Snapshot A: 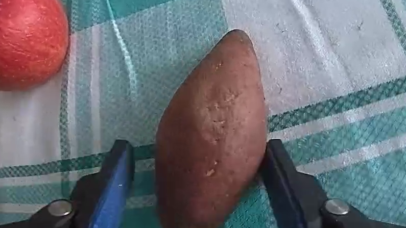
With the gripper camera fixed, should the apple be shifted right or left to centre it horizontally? right
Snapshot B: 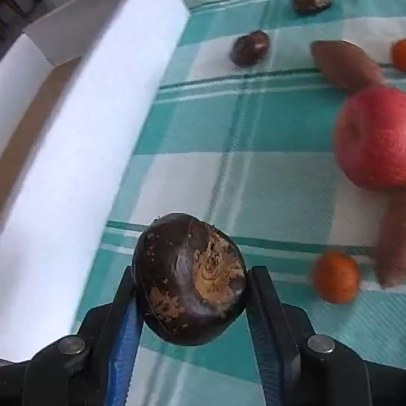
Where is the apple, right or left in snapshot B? right
